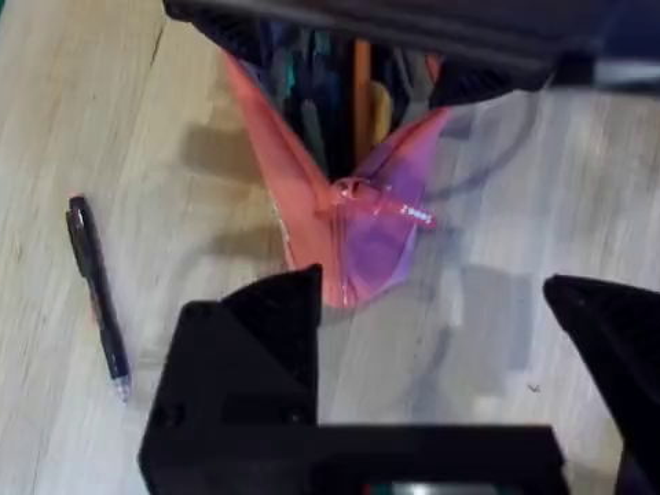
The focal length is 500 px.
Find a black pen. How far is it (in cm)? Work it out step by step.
Location: (80, 217)
Edge pixels: (74, 197), (125, 401)
Size in pixels = √((125 − 74)² + (401 − 197)²) = 210 px
True size ≈ 14.4 cm
Depth = focal length × true size / size in pixels = 500 × 14.4 / 210 = 34.3 cm
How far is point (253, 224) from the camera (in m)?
0.350
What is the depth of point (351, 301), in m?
0.298
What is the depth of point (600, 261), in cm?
34.4
